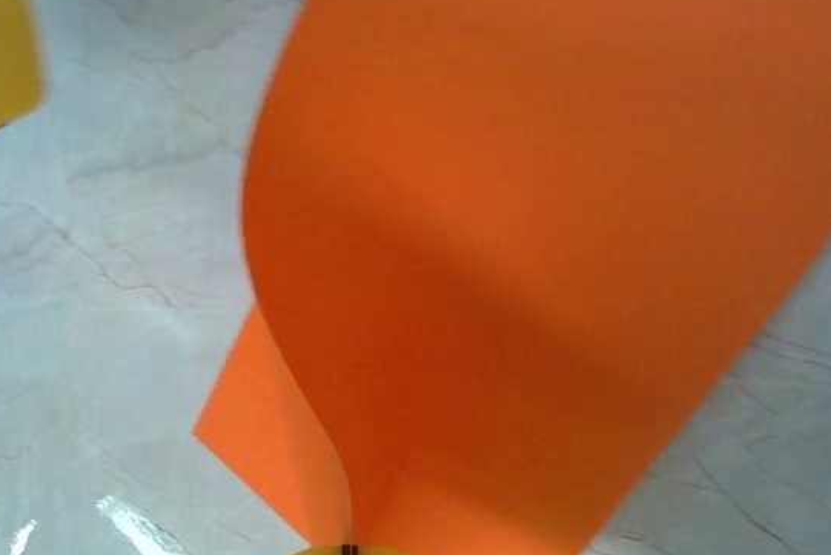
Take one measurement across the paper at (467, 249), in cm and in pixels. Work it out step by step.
Physical size ≈ 11.6 cm
Edges: (243, 206), (774, 308)
Apparent size = √((774 - 243)² + (308 - 206)²) = 541 px
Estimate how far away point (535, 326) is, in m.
0.12
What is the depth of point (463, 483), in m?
0.13
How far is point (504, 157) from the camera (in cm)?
12.1
